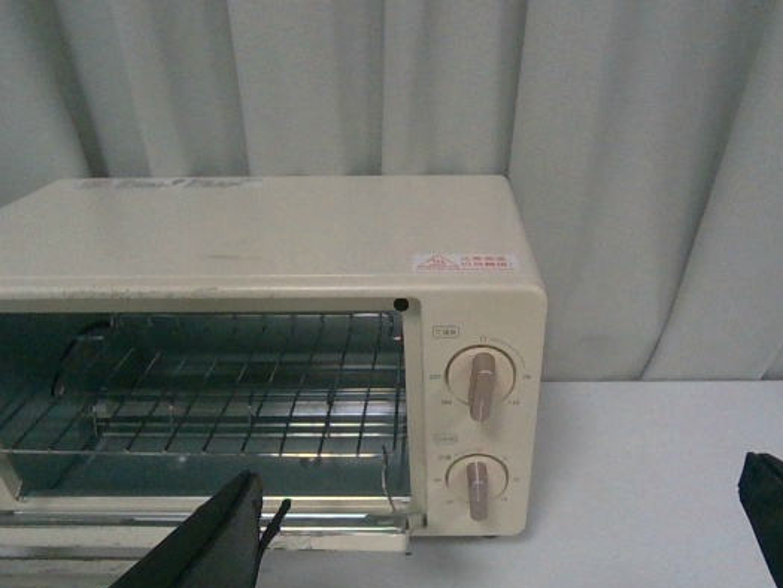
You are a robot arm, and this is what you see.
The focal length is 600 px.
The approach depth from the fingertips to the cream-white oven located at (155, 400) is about 31.1cm.
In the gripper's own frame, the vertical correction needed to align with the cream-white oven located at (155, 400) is 21.0cm down.
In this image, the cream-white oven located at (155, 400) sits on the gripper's left.
